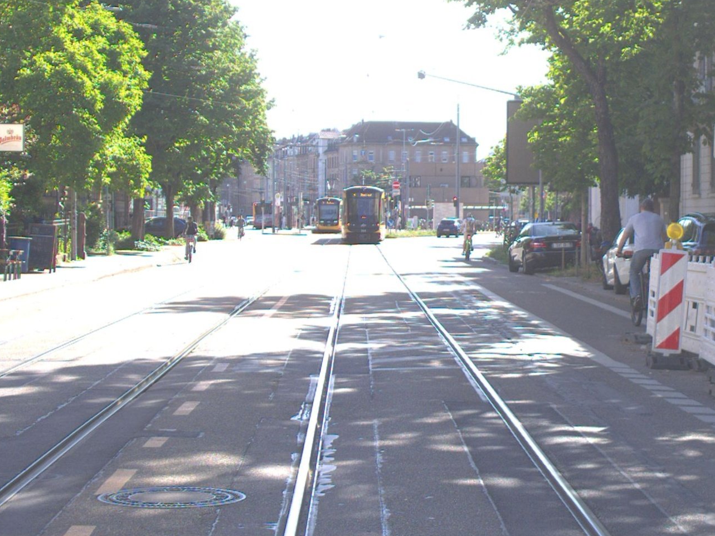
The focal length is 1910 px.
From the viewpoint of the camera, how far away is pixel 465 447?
1250 centimetres

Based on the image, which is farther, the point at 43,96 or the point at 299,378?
the point at 43,96

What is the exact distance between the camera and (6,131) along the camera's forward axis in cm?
5352

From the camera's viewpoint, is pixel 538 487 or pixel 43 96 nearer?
pixel 538 487

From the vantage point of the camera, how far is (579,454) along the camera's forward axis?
12229 mm

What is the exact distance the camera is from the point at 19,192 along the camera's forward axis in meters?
48.9

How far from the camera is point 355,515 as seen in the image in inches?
381

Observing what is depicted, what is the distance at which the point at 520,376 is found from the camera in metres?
18.1

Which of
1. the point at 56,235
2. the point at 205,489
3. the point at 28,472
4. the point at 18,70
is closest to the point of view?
the point at 205,489

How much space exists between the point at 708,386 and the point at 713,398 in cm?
153

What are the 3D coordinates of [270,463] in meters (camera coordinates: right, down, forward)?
(-0.53, 1.18, 11.66)

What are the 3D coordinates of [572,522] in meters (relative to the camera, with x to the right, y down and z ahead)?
(1.08, 1.27, 9.57)

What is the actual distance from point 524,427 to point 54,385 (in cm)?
481

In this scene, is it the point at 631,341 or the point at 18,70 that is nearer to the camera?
the point at 631,341

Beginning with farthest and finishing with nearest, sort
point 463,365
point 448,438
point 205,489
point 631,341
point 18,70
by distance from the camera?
point 18,70 > point 631,341 > point 463,365 > point 448,438 > point 205,489

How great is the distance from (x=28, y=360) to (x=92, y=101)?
130 ft

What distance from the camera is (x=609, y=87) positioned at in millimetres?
43631

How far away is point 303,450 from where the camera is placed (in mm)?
12468

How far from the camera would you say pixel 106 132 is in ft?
192

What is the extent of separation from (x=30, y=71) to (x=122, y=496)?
50.1 meters

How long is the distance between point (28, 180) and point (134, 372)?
107 ft

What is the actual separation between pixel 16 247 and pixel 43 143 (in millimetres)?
2994

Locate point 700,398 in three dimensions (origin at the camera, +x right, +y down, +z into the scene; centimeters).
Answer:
(290, 109, 1611)
